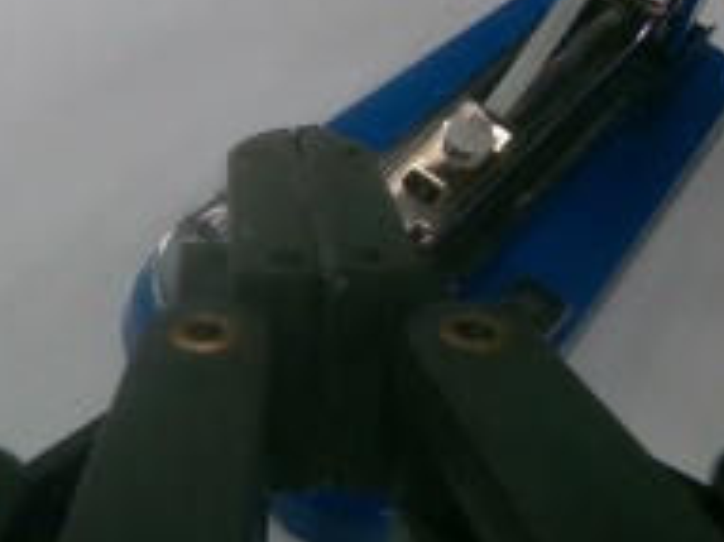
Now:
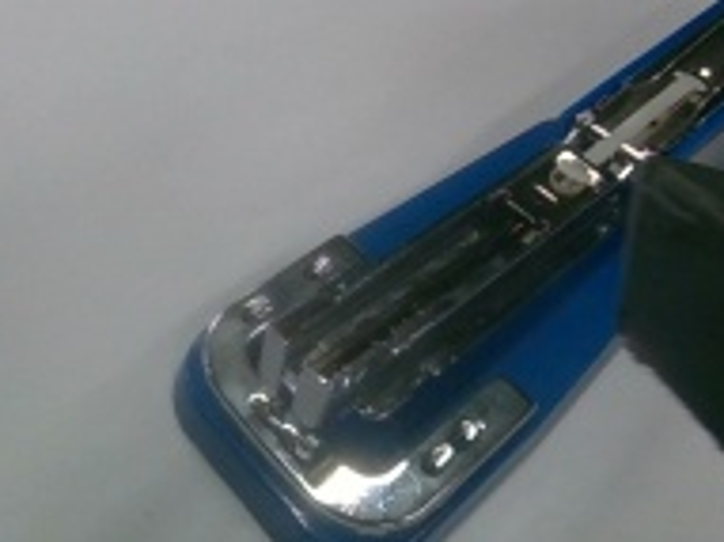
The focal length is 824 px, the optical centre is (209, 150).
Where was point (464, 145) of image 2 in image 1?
[448, 16]
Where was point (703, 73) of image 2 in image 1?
out of view
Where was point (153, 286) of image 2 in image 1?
[90, 206]
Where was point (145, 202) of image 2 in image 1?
[76, 108]
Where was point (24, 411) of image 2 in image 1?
out of view
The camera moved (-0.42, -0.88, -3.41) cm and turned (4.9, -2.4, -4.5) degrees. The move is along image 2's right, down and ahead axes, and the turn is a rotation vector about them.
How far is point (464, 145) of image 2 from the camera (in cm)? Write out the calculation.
Same point in image 1: (448, 16)
Lens distortion: small
Without the rotation = (448, 16) rotated by (-4.9, 2.4, 4.5) degrees = (491, 107)
Shift in y = 107 - 145 = -38 px
Pixels from centre = 107 - 150 = -43 px
Depth = (focal length * move down - pixels from centre * move ahead) / shift = (824 * (-0.88) - (-43) * (-3.41)) / (-38) = (-725.12 - 146.63) / (-38) = -871.75 / (-38) = 22.9 cm
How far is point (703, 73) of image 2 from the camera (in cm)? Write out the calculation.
Same point in image 1: out of view, so can't triangulate
Depth by eye ~ 20.0 cm
